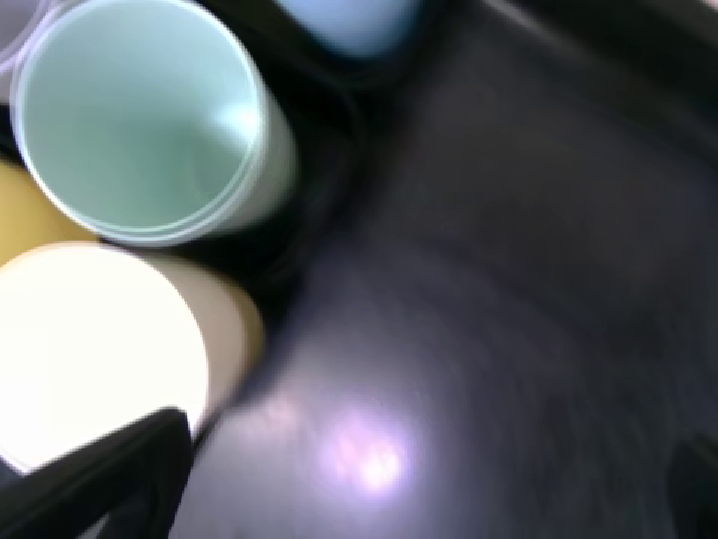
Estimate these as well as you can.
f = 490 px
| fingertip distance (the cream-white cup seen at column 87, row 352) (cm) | 11.4 |
